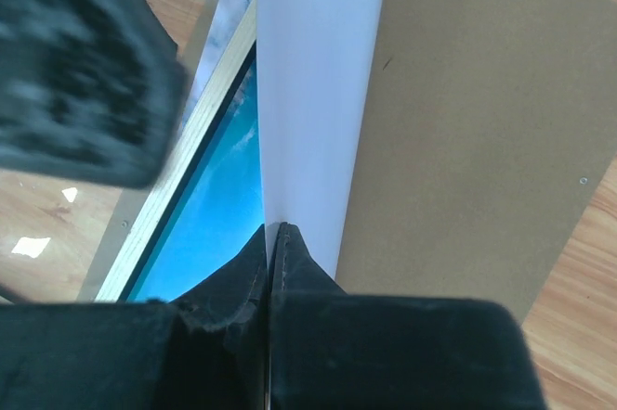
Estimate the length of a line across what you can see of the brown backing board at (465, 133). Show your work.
Physical size: about 17.2 cm
Edge pixels: (364, 116), (611, 158)
Size in pixels = sqrt((611 - 364)^2 + (158 - 116)^2) = 251 px
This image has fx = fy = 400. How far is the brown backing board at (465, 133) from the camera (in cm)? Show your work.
Distance = focal length * physical size / size in pixels = 400 * 17.2 / 251 = 27.4 cm
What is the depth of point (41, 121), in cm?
3.3
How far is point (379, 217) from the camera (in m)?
0.286
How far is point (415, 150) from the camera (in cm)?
28.1
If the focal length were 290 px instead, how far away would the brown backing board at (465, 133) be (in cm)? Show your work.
Distance = focal length * physical size / size in pixels = 290 * 17.2 / 251 = 19.9 cm
